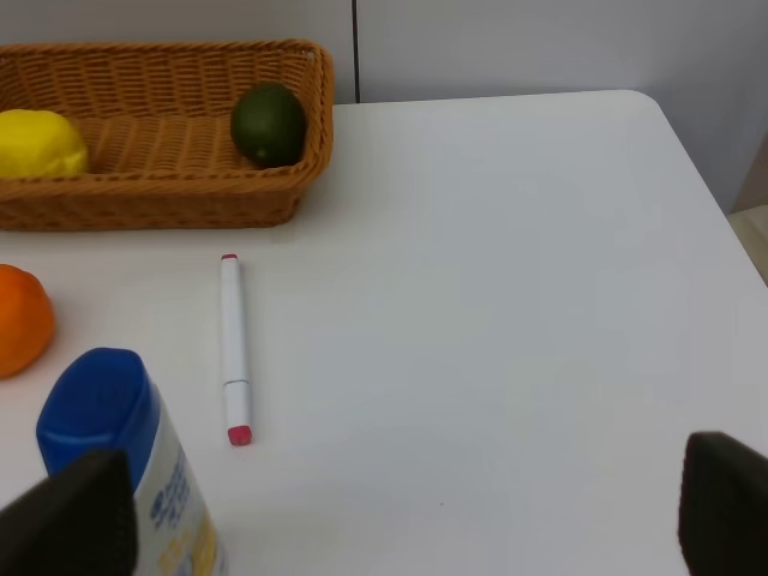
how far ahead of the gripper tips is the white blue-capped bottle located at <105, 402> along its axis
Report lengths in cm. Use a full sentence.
Looking down the gripper's axis, the fingertips are behind the white blue-capped bottle located at <105, 402> by 12.1 cm.

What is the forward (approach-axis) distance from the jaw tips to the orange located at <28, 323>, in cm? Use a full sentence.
The axial distance from the jaws to the orange located at <28, 323> is 30.4 cm.

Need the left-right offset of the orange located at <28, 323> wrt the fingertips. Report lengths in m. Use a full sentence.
I need to move sideways to line up with the orange located at <28, 323>, and the move is 0.207 m to the left.

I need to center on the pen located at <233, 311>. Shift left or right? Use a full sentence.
For alignment with the pen located at <233, 311>, the direction of travel is left.

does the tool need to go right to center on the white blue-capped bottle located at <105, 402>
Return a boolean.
False

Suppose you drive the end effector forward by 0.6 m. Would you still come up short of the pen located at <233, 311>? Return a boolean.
False

